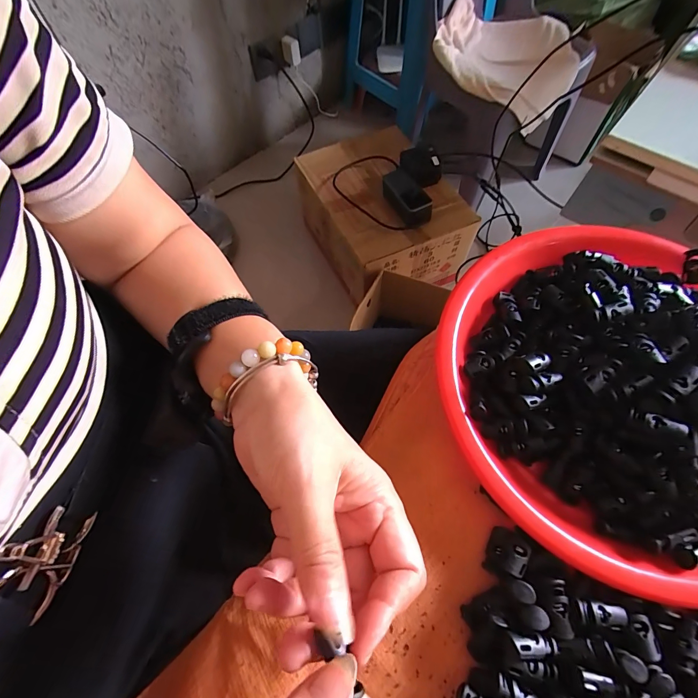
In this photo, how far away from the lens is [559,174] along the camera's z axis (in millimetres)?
1113

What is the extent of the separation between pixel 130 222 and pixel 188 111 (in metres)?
0.952

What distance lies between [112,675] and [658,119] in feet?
2.500

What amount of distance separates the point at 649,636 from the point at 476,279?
0.771 ft

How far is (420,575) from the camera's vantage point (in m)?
0.158

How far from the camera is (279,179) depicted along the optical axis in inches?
43.54

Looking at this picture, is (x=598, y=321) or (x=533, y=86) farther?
(x=533, y=86)

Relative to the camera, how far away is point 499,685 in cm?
17.9

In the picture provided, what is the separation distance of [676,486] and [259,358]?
0.253m

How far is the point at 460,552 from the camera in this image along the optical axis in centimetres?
22.0

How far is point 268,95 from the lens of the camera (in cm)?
105.6

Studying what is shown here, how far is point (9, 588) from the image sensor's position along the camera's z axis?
173 millimetres

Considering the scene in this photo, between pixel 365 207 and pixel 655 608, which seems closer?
pixel 655 608

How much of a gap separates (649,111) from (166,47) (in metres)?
0.954

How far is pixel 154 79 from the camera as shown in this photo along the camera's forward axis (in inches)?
32.83

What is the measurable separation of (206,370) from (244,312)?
0.044 metres

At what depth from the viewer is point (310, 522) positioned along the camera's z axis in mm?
147

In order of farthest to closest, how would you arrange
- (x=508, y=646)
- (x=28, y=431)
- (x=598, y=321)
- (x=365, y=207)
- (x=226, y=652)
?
(x=365, y=207), (x=598, y=321), (x=226, y=652), (x=508, y=646), (x=28, y=431)

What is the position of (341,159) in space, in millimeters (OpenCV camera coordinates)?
(-18, -437, 823)

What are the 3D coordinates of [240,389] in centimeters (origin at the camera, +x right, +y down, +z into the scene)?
(-6.2, 2.3, 20.2)

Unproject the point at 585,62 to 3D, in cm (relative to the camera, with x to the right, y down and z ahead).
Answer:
(56.0, -67.8, 85.1)

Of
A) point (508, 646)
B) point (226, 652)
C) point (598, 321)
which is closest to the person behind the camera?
point (508, 646)

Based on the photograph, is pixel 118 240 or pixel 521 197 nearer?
pixel 118 240
